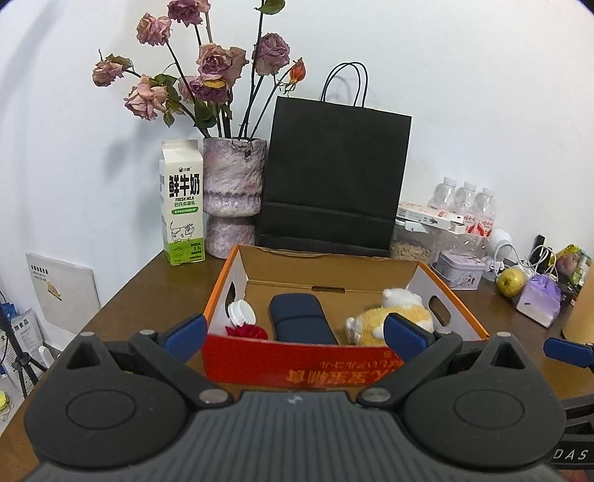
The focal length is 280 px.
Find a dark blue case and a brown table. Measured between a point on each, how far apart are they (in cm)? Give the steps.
Dark blue case: pixel (301, 319), depth ≈ 34.3 cm
Brown table: pixel (141, 297), depth ≈ 38.5 cm
Gap in the image plane ≈ 25.1 cm
Depth gap = 38.5 − 34.3 = 4.2 cm
Total distance = √(gap in the image plane² + depth gap²) = √(25.1² + 4.2²) = 25.4 cm
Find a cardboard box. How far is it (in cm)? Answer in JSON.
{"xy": [297, 363], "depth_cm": 25.0}
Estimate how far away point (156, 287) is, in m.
0.419
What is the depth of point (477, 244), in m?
0.580
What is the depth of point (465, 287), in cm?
52.5
